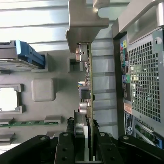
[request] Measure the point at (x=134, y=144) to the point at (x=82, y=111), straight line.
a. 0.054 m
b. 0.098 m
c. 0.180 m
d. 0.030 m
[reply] a
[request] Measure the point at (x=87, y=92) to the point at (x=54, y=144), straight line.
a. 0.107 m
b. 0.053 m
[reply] b
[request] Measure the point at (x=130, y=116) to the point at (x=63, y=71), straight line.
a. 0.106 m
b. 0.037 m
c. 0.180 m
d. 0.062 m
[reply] c
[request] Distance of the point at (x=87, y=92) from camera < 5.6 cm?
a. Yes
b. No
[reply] b
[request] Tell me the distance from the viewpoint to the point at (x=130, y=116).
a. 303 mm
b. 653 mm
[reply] a
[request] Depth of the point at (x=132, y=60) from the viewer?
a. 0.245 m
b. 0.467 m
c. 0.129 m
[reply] a
